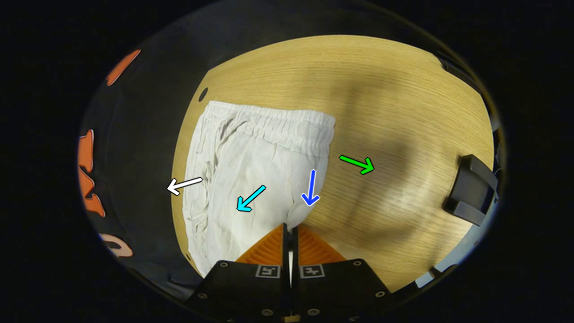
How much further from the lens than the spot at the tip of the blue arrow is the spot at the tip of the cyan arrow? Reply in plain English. The gap is 3.9 centimeters.
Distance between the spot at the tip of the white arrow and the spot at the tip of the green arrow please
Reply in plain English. Around 68.2 centimeters, point to point.
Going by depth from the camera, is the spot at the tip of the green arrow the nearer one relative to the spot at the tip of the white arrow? Yes
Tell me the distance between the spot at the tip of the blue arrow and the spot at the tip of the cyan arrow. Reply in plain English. Straight line: 9.7 centimeters.
